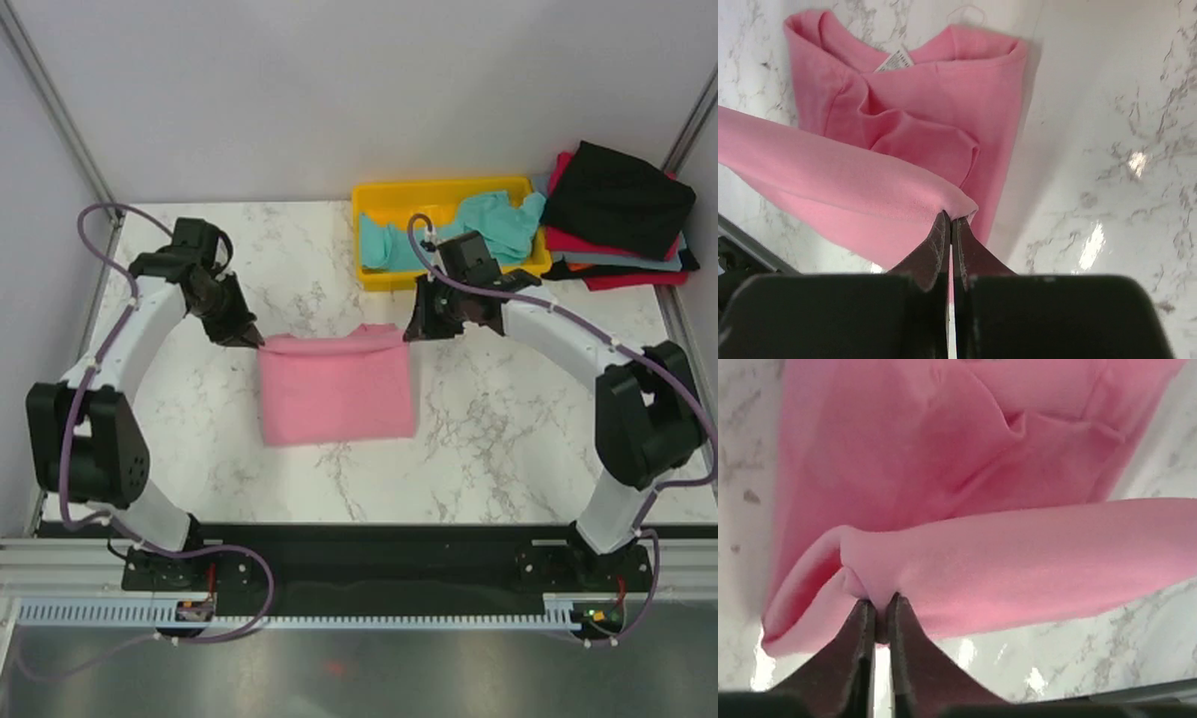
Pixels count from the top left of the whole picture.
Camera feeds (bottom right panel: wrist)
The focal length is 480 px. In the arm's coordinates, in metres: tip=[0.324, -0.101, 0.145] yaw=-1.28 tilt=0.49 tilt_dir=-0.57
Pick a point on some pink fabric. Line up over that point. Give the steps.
Pink fabric: pixel (1027, 564)
Going straight down, the gripper lands at: (792, 462)
Gap right in the picture ~ 0.064 m
Gap up in the picture ~ -0.009 m
Picture right, in the arm's axes = (cos(yaw), sin(yaw)) = (cos(-1.28), sin(-1.28)) = (0.287, -0.958)
Picture up, in the arm's axes = (-sin(yaw), cos(yaw)) = (0.958, 0.287)
Move = gap right * picture right + gap up * picture up = 0.064 * (0.287, -0.958) + (-0.009) * (0.958, 0.287) = (0.010, -0.064) m
New position = tip + move = (0.324, -0.101) + (0.010, -0.064) = (0.334, -0.165) m
Distance to move = sqrt(0.010**2 + (-0.064)**2) = 0.065 m
Lined up to begin with (within 0.02 m)? 0.065 >= 0.02, so no
